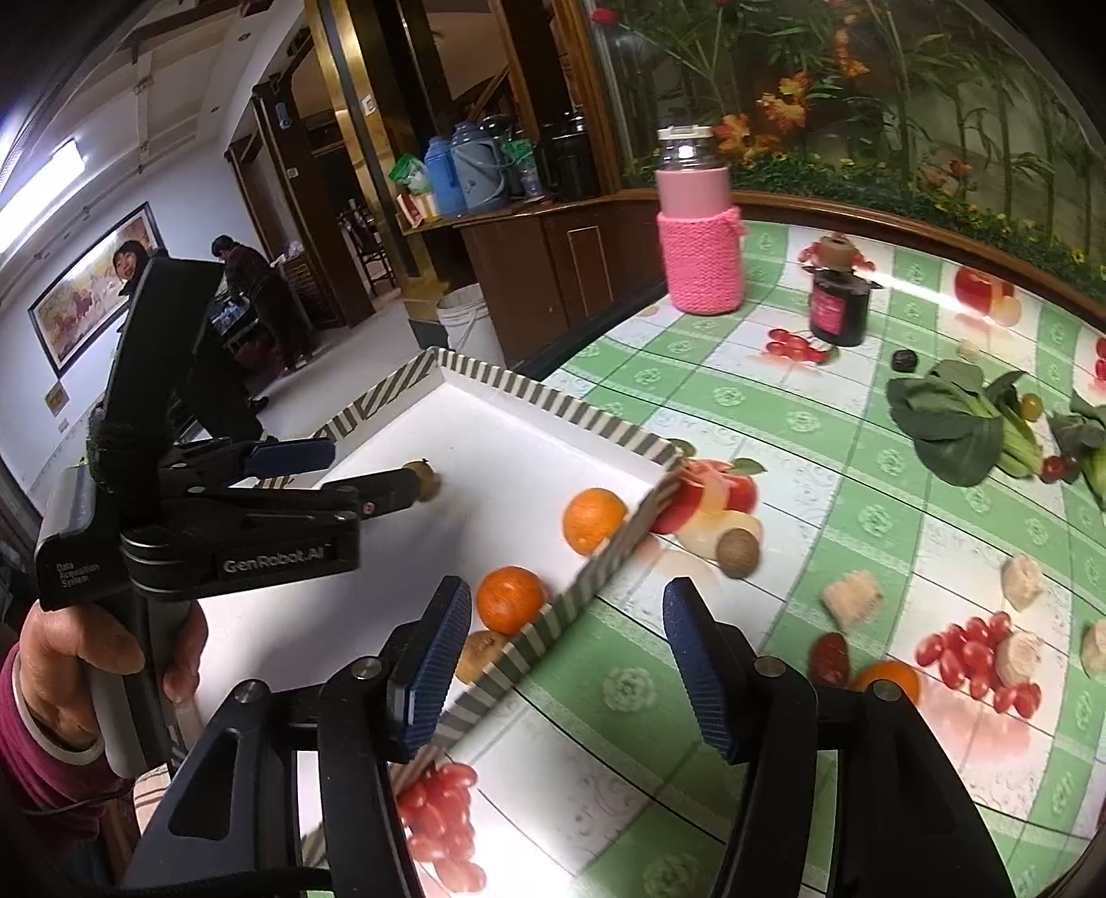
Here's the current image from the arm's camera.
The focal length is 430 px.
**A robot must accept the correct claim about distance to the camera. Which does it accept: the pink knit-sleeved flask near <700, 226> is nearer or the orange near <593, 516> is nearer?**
The orange is nearer.

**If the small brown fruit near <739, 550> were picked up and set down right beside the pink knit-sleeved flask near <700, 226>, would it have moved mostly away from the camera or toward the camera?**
Away from the camera.

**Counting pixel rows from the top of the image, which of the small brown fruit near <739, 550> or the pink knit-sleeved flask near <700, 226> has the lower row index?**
The pink knit-sleeved flask.

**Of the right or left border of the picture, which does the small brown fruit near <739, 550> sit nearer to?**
Right.

